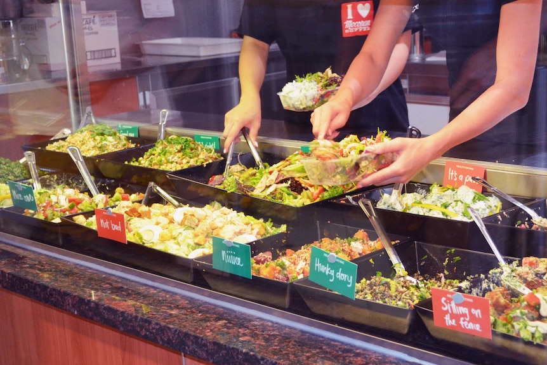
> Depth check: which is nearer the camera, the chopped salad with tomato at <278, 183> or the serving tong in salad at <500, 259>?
serving tong in salad
